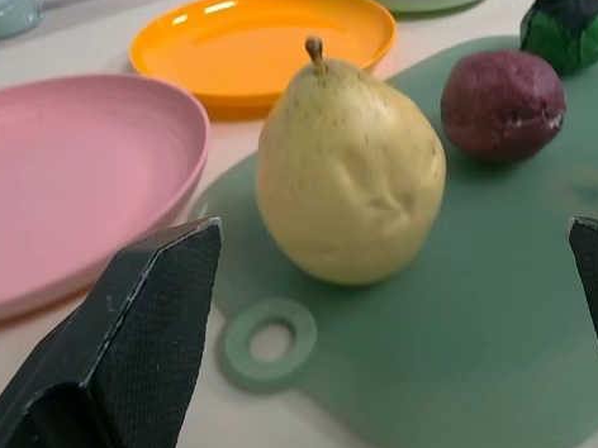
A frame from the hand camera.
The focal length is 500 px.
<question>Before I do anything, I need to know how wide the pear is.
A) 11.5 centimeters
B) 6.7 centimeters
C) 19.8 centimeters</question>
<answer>B) 6.7 centimeters</answer>
